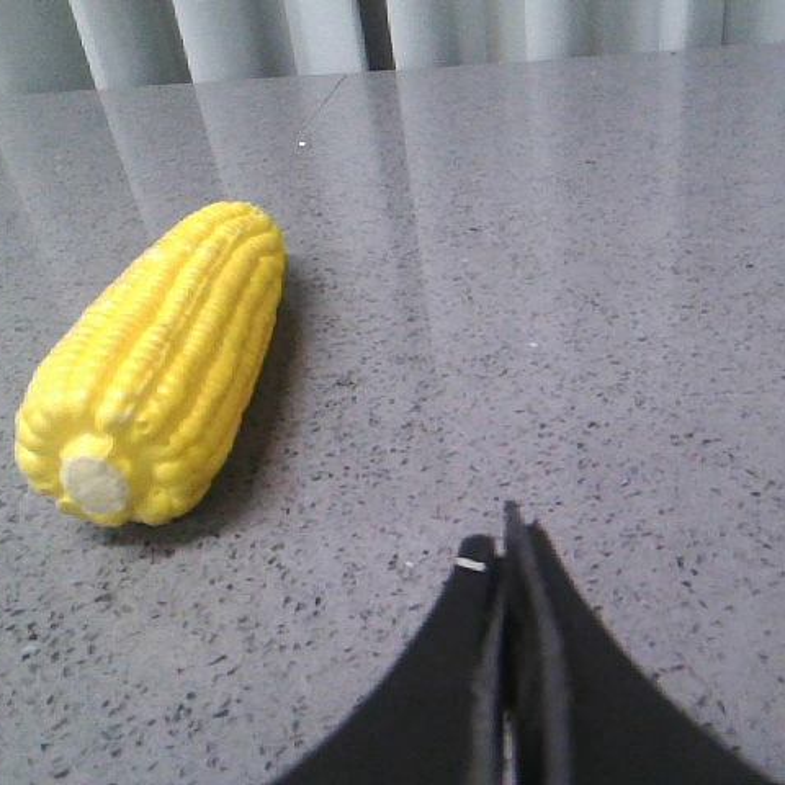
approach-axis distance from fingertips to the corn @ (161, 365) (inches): 3.6
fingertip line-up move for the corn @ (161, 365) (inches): left by 3.4, up by 0.1
